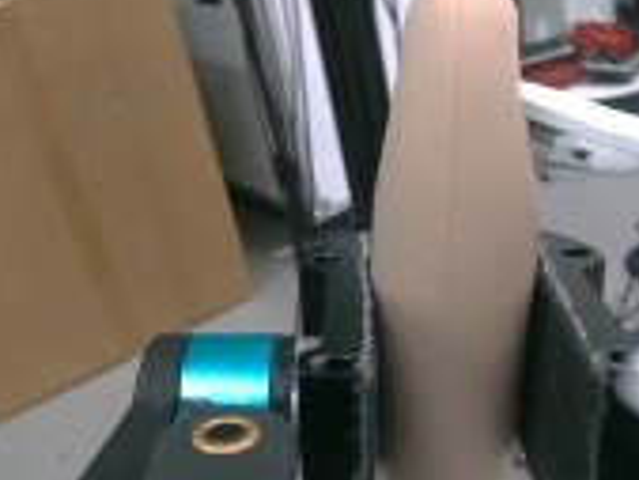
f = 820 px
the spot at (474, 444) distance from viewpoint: 0.3 ft
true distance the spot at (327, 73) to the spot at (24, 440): 3.6 ft
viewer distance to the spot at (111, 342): 6.7 ft
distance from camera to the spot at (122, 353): 6.8 ft
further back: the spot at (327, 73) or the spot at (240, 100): The spot at (240, 100)
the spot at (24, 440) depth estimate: 6.1 ft
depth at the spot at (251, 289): 7.3 ft
